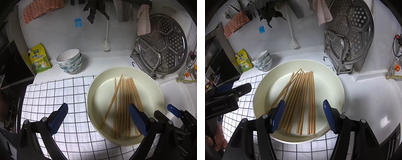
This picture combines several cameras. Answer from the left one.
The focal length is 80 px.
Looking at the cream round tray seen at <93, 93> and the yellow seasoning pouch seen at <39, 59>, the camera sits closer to the cream round tray.
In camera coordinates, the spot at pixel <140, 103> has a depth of 10.1 inches.
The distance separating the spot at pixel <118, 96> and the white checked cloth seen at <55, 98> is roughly 10.5 inches.
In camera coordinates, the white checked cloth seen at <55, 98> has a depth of 11.4 inches.
